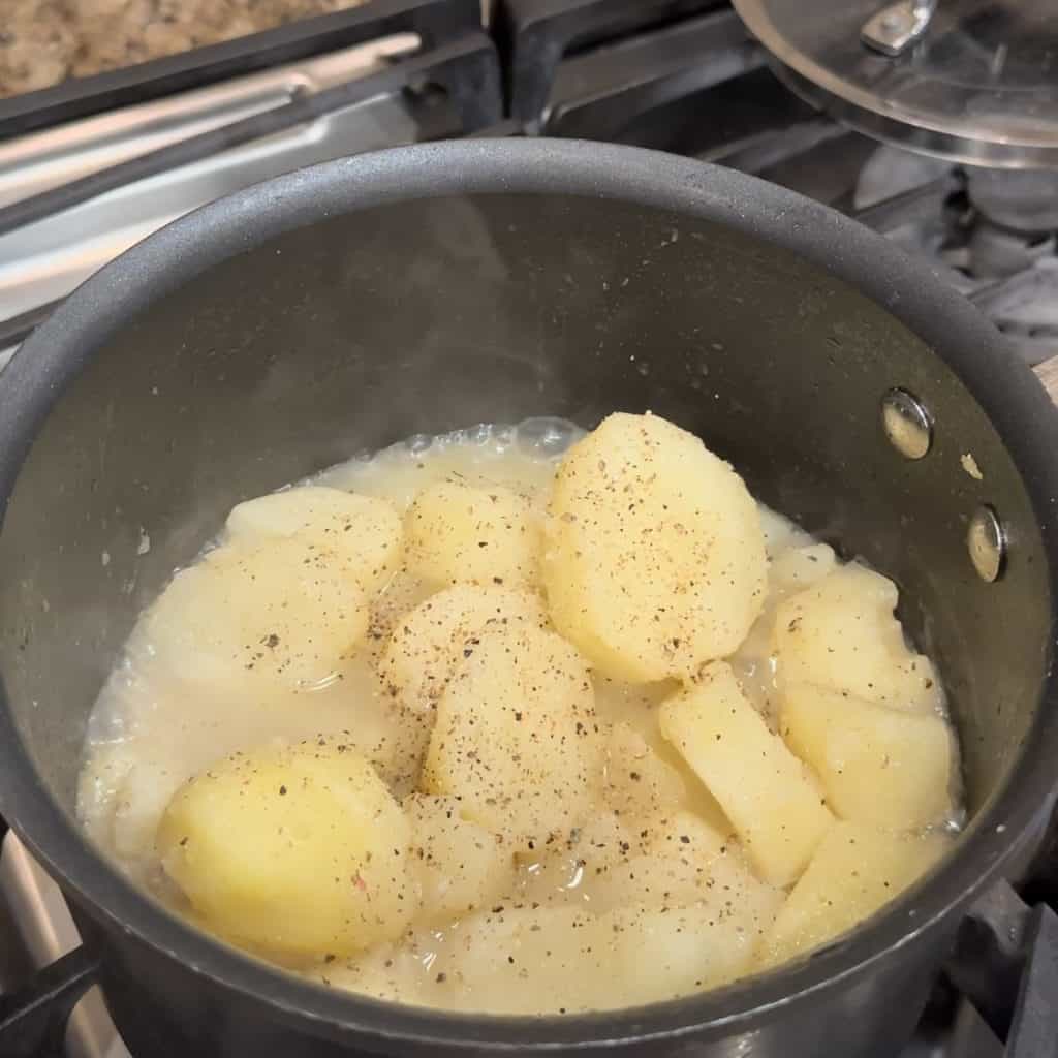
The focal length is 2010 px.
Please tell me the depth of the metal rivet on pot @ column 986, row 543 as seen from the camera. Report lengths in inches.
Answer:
15.5
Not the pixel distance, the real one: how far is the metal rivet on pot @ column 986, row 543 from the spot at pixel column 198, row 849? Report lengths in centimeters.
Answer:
16.2
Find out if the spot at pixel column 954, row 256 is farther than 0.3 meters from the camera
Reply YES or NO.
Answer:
YES
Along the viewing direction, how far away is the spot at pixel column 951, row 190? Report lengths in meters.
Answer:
0.494
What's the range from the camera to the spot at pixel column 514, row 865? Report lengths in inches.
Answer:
15.4
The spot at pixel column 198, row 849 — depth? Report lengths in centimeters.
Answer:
35.7
